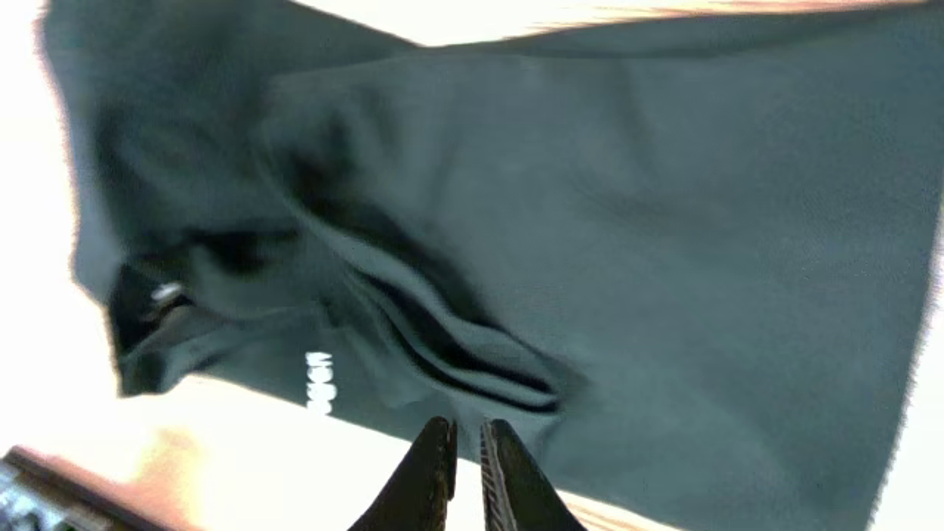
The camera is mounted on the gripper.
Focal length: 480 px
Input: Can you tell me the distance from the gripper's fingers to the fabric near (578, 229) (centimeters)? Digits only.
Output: 10.8
